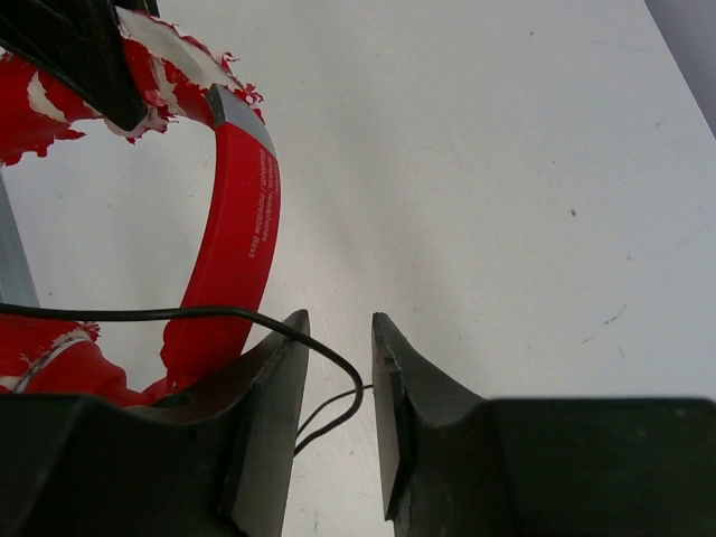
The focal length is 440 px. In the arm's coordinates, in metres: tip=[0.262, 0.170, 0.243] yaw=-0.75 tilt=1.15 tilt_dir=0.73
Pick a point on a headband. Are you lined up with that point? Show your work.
Headband: at (241, 224)
Where the gripper would land if lowered vertically: (296, 360)
Offset right in the image ≈ -0.033 m
Offset up in the image ≈ 0.019 m
Image right, in the arm's axes = (cos(yaw), sin(yaw)) = (cos(-0.75), sin(-0.75)) = (0.732, -0.682)
Image up, in the arm's axes = (-sin(yaw), cos(yaw)) = (0.682, 0.732)
Move = offset right × image right + offset up × image up = -0.033 × (0.732, -0.682) + 0.019 × (0.682, 0.732) = (-0.011, 0.036) m
Goal = tip + move = (0.262, 0.170) + (-0.011, 0.036) = (0.251, 0.206) m
Distance to move = √((-0.011)² + 0.036²) = 0.038 m
Lined up (within 0.02 m)? 0.038 ≥ 0.02, so no
